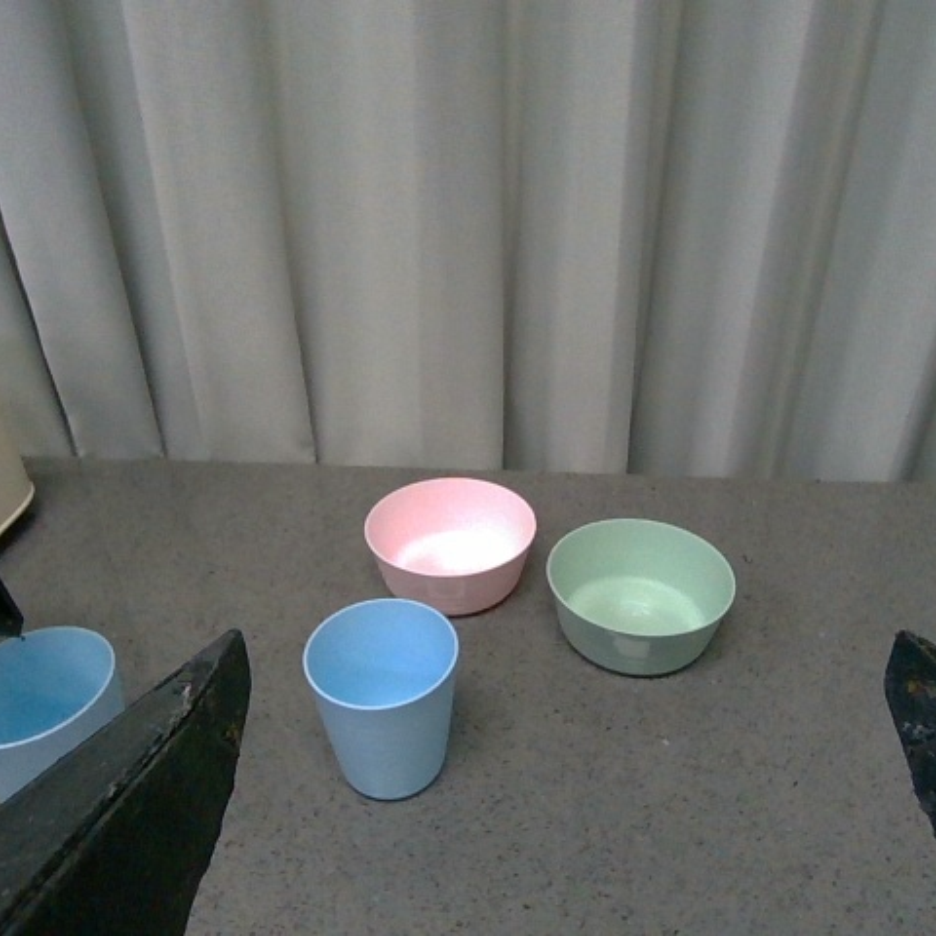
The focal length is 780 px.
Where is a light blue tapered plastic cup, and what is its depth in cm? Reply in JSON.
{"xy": [381, 658], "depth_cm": 42.8}
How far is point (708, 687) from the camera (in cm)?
47.1
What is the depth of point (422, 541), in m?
0.589
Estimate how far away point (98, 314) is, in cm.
63.4
